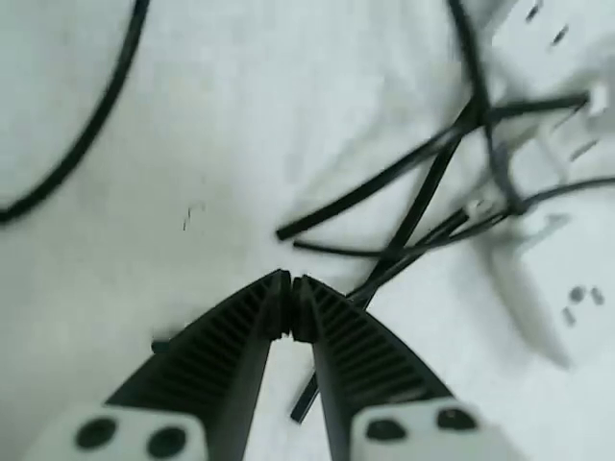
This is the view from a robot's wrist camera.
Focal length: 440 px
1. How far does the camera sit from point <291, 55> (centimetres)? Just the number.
17.9
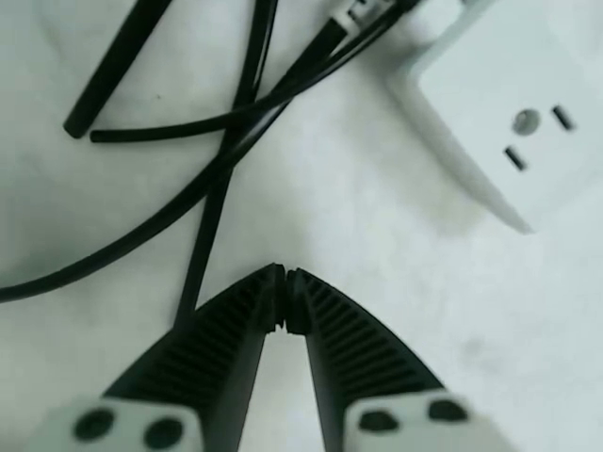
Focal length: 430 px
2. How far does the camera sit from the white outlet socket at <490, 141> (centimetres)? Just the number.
9.7
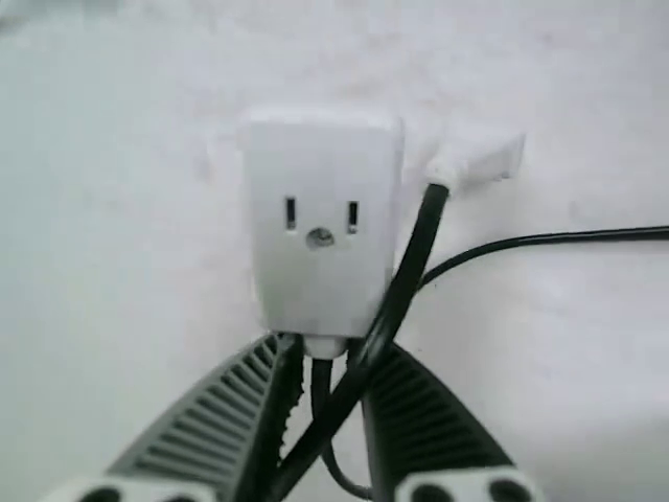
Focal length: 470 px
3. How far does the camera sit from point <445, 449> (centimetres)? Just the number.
10.9
